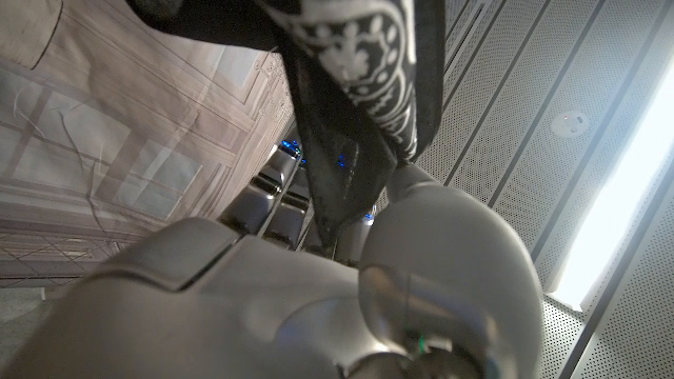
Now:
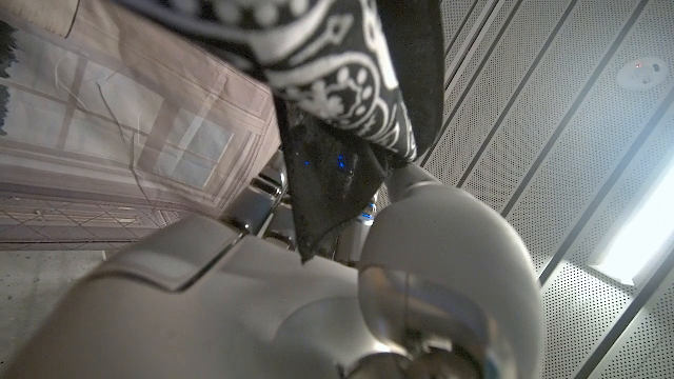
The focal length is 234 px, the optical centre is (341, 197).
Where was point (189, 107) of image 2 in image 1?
[157, 139]
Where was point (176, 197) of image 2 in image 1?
[135, 228]
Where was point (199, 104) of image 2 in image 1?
[168, 137]
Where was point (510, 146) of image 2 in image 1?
[470, 182]
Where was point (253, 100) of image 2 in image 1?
[224, 134]
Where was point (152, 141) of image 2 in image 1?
[114, 171]
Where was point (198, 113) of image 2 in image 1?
[166, 144]
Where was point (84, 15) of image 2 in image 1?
[55, 50]
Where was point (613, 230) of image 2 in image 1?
[562, 259]
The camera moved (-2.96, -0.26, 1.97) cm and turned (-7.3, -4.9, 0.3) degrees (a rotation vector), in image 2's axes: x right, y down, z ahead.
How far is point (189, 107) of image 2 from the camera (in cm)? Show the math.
In image 1: (157, 139)
Lens distortion: small, but non-square pixels can throw off triangulation
Estimated depth ~ 48.7 cm
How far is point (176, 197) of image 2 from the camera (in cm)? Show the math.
In image 1: (135, 228)
Lens distortion: small
Without the rotation = (135, 228) rotated by (7.3, 4.9, -0.3) degrees = (170, 198)
Shift in x = 170 - 176 = -6 px, too small to triangulate
Estimated depth ~ 60.0 cm
